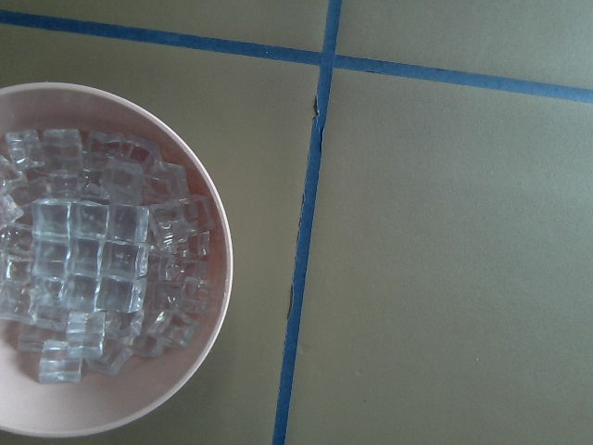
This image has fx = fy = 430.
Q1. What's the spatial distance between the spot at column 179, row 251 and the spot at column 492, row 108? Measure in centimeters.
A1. ~26.3 cm

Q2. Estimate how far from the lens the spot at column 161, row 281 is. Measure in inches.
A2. ~11.5 in

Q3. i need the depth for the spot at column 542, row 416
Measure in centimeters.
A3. ~35.2 cm

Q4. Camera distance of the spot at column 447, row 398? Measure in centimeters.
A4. ~34.9 cm

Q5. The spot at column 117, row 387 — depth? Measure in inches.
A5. ~11.1 in

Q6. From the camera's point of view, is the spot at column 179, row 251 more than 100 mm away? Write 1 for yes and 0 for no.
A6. 1

